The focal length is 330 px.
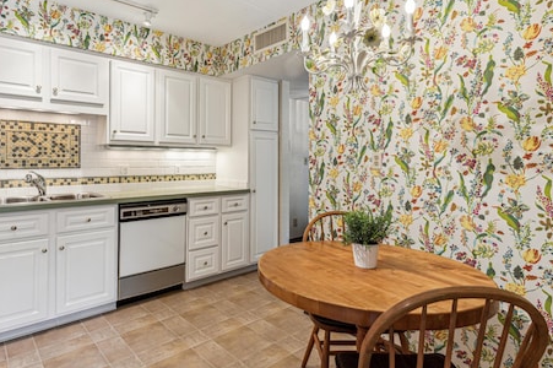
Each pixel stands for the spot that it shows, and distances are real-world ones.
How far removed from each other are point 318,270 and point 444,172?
46.5 inches

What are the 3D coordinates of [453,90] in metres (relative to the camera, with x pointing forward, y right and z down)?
(2.13, 1.08, -0.59)

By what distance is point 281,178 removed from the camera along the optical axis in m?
4.18

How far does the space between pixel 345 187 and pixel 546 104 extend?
131cm

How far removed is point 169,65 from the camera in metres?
3.53

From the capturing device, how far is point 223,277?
371 centimetres

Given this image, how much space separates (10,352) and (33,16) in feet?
8.56

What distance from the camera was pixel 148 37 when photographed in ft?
10.9

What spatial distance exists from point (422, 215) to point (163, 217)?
2.18 meters

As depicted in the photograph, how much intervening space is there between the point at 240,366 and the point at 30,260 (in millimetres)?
1672

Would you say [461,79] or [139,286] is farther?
[139,286]

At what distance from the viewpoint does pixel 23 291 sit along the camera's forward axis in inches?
90.8

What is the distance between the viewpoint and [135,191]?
336 centimetres

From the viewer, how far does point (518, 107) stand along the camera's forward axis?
1904 millimetres

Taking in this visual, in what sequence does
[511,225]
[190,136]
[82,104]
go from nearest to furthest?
[511,225] < [82,104] < [190,136]

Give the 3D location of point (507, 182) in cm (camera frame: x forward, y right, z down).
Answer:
(197, 126, -2)

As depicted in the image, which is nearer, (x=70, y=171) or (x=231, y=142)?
(x=70, y=171)

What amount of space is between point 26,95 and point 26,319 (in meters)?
1.70

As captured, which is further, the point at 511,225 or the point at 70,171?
the point at 70,171

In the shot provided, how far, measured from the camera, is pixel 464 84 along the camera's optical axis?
209cm

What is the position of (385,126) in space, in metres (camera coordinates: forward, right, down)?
(2.45, 0.77, -0.42)

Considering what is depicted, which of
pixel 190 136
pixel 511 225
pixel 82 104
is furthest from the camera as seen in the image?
pixel 190 136

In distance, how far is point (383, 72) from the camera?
2437 millimetres
